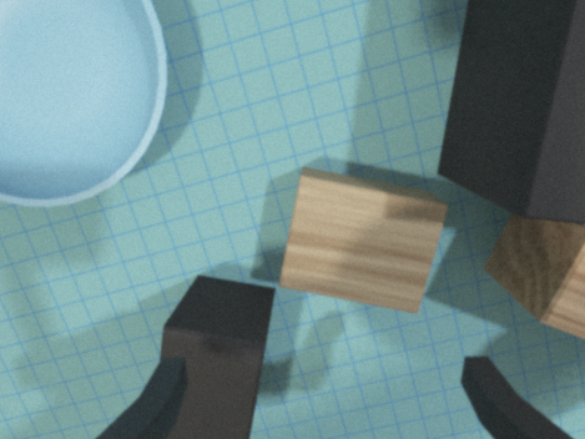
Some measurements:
the bowl at pixel (64,85) depth from viewpoint - 20 cm
the box at pixel (536,99) depth from viewpoint - 12 cm
the point at (307,122) depth from viewpoint - 20 cm
the block at pixel (362,240) depth from viewpoint - 18 cm
the point at (144,82) depth from viewpoint - 19 cm
